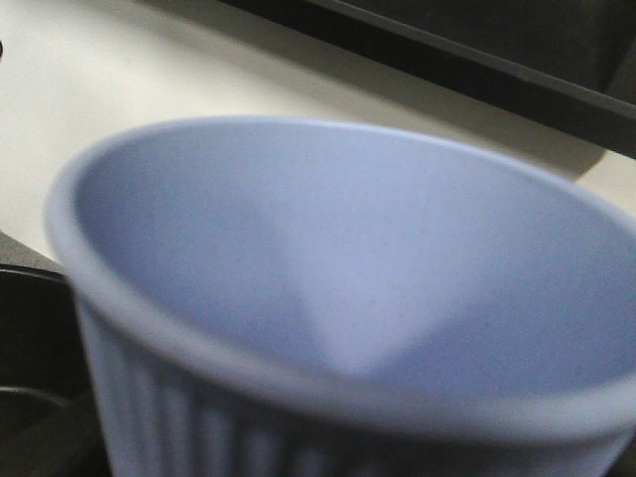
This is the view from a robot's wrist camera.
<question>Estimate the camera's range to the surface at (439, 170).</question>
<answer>around 10.9 cm</answer>
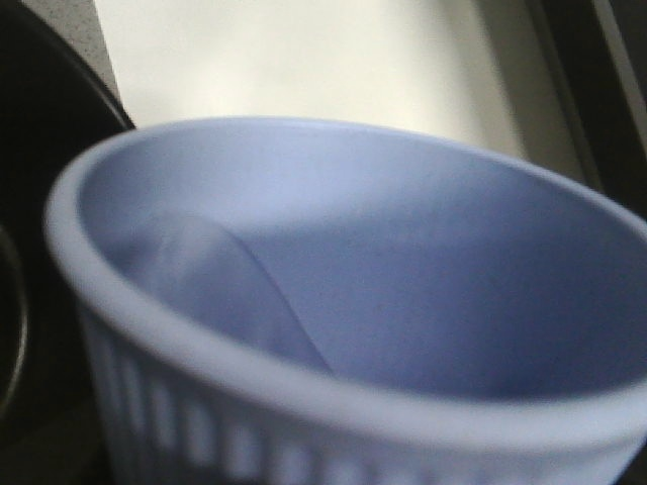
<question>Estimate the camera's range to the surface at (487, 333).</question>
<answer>around 9.9 cm</answer>
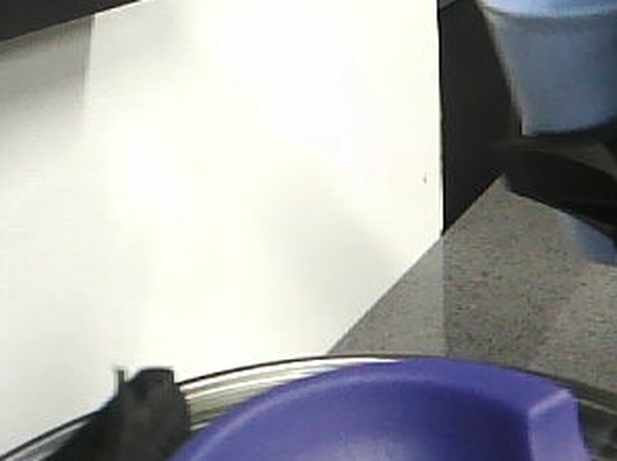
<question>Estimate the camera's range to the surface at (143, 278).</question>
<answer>around 52.1 cm</answer>
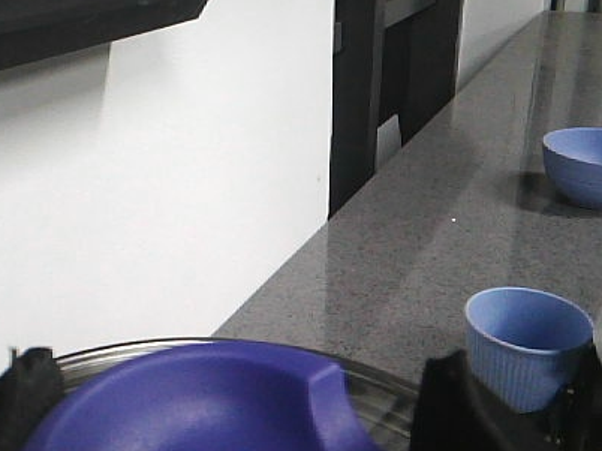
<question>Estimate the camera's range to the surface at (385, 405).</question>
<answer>around 18.4 cm</answer>
